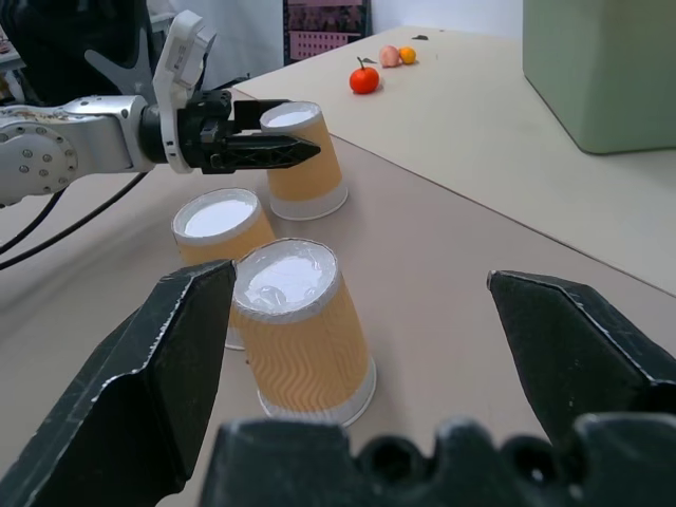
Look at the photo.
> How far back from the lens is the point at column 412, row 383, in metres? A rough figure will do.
0.24 metres
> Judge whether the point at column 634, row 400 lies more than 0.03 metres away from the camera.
Yes
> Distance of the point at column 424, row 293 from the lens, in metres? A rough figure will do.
0.29 metres
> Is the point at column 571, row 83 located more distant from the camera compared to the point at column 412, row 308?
Yes
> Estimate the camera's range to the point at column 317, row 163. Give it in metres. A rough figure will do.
0.36 metres
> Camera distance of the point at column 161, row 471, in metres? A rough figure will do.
0.07 metres
